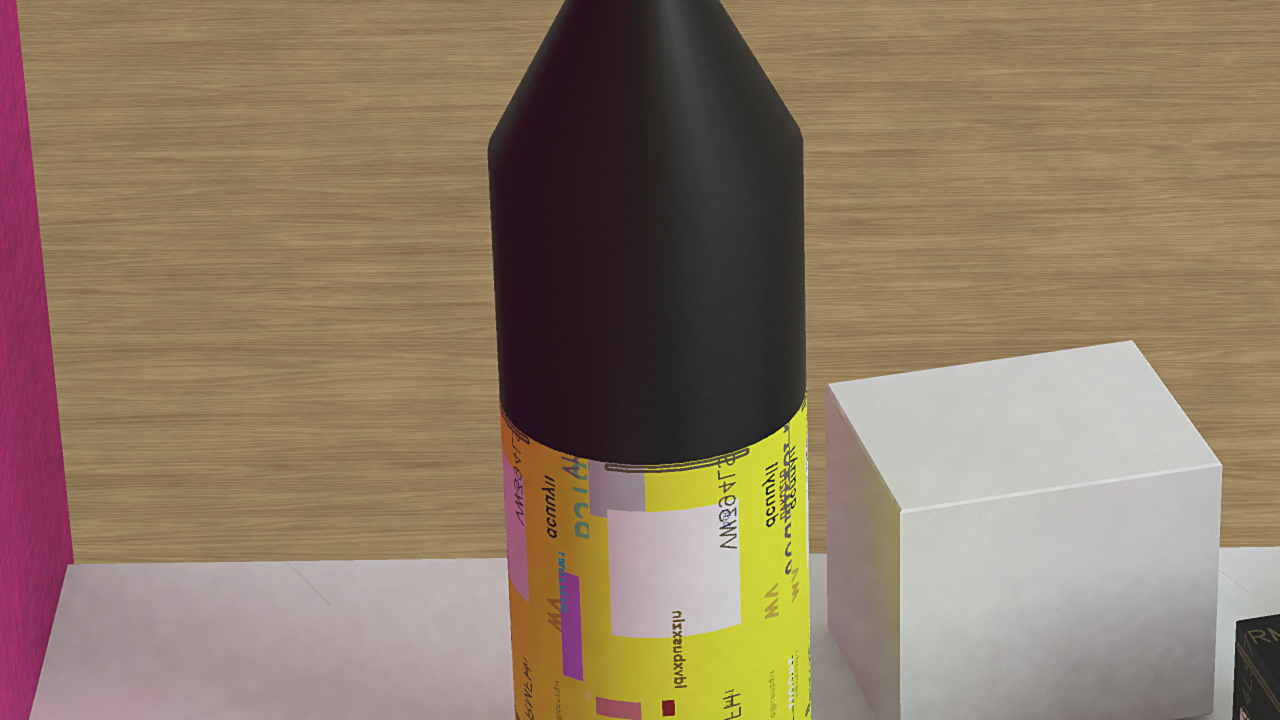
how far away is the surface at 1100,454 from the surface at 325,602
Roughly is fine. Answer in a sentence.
The surface at 1100,454 lies at a distance from the surface at 325,602 of about 0.3 m.
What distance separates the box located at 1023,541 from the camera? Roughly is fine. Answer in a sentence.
The box located at 1023,541 has a depth from the camera of 1.4 m.
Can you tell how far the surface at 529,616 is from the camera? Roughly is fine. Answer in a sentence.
The camera is separated from the surface at 529,616 by 1.3 m.
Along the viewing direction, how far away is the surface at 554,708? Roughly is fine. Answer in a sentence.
Along the camera's viewing axis, the surface at 554,708 is 1.3 m out.
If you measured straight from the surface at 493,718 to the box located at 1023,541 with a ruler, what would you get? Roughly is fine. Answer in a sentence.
Measured in 3D, the distance from the surface at 493,718 to the box located at 1023,541 is 0.2 m.
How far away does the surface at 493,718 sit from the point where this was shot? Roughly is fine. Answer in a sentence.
The distance between the lens and the surface at 493,718 is 1.4 m.
